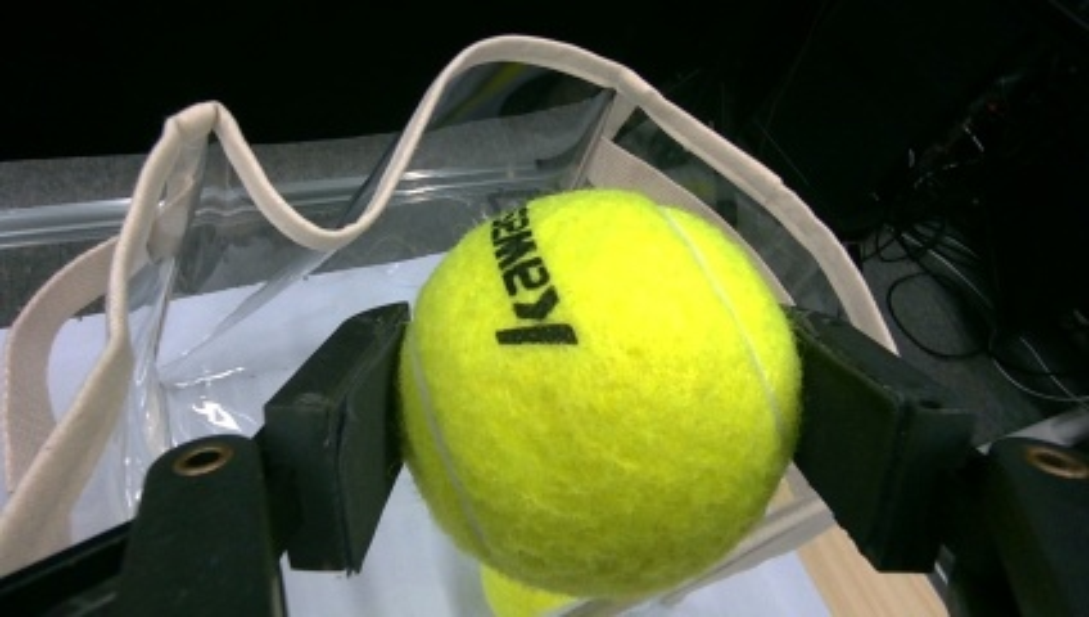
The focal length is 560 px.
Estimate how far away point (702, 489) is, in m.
0.071
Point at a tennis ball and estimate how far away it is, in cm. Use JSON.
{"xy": [599, 371], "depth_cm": 6.9}
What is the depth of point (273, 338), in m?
0.352
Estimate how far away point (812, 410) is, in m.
0.086
